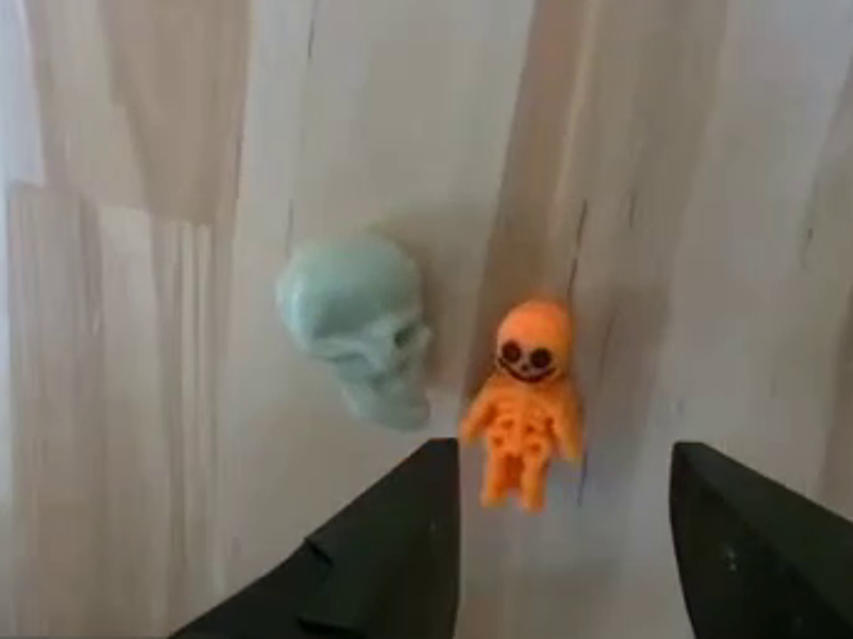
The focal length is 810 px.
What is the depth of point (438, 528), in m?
0.08
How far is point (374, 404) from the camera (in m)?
0.13
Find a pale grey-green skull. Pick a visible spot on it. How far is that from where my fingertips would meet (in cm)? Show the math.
Where the fingertips would meet: at (569, 476), depth ≈ 11.0 cm
Pale grey-green skull: at (361, 331), depth ≈ 12.7 cm
Ahead = object depth − fingertip depth = 12.7 − 11.0 = 1.7 cm
Right of the fingertips ≈ -3.1 cm
Down from the fingertips ≈ -2.0 cm
Distance = √(ahead² + right² + down²) = √(1.7² + (-3.1)² + (-2.0)²) = 4.1 cm
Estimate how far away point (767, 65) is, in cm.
11.5
